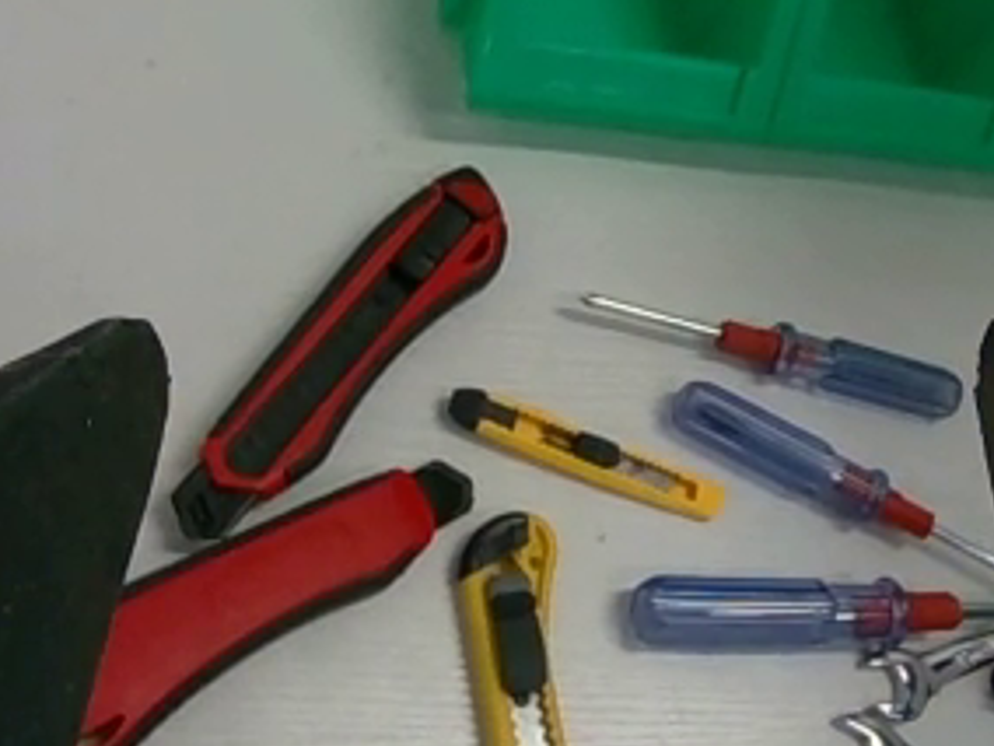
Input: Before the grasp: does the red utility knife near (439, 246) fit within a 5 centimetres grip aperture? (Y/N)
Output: Y
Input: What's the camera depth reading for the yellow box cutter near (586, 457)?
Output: approximately 45.2 centimetres
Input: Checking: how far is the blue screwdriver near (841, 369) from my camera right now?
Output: approximately 50.8 centimetres
